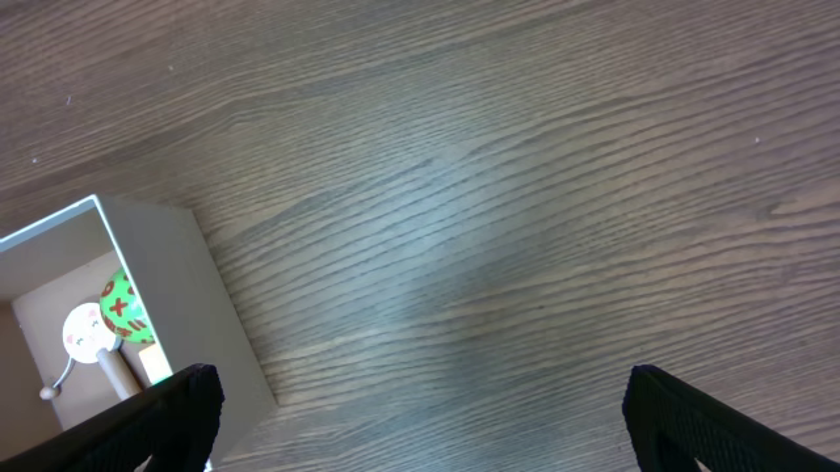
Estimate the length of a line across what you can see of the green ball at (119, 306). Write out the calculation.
Actual span ≈ 4.7 cm
Endpoints: (108, 282), (136, 341)
Span in the image = √((136 − 108)² + (341 − 282)²) = 65 px
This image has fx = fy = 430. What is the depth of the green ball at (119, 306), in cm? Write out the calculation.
Distance from the camera = focal length × actual span ÷ span in the image = 430 × 4.7 ÷ 65 = 31.1 cm
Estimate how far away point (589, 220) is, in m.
0.34
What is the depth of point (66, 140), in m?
0.38
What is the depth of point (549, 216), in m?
0.34
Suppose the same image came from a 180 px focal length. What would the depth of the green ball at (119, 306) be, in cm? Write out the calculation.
Distance from the camera = focal length × actual span ÷ span in the image = 180 × 4.7 ÷ 65 = 13.0 cm
